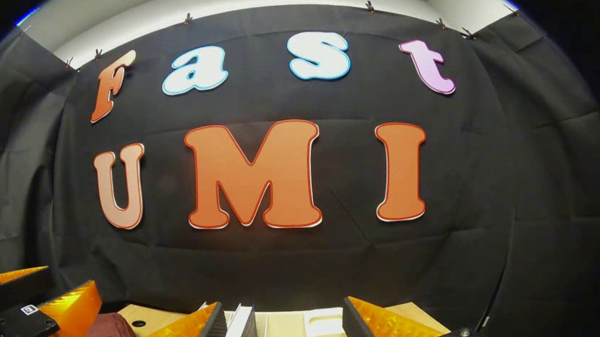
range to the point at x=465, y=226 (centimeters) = 56.8
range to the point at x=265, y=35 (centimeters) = 61.0
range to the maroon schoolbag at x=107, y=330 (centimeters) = 26.4
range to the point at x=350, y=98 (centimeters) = 57.9
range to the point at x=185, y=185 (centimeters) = 55.5
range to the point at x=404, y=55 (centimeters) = 61.4
